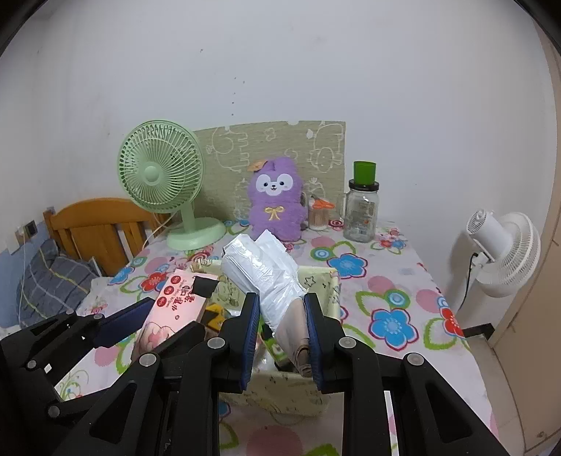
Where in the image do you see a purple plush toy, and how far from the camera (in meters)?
(275, 200), 0.524 meters

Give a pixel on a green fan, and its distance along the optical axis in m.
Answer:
(160, 176), 0.409 m

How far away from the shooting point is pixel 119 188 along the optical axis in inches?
26.18

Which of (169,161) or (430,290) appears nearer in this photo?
(430,290)

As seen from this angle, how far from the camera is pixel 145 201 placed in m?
0.44

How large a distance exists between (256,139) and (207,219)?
0.894ft

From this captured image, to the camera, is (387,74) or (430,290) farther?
(387,74)

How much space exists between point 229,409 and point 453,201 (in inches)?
31.09

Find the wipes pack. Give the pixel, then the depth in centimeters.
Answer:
(176, 304), 13.6 centimeters

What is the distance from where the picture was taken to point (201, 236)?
1.785ft

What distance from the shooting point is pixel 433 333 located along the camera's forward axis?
251mm

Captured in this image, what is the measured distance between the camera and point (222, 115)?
558 millimetres

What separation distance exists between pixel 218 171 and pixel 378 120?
0.47 meters

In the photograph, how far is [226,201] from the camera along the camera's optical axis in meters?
0.67

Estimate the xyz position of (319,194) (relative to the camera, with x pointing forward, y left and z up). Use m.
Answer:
(0.628, -0.111, 0.096)

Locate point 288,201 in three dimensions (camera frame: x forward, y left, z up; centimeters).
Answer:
(52.7, -1.8, 6.2)

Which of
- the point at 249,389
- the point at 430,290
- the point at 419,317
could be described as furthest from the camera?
the point at 430,290

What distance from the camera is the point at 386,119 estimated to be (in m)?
0.51

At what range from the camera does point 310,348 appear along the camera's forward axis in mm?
84

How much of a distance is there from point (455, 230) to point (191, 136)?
2.734 ft

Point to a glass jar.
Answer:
(363, 212)
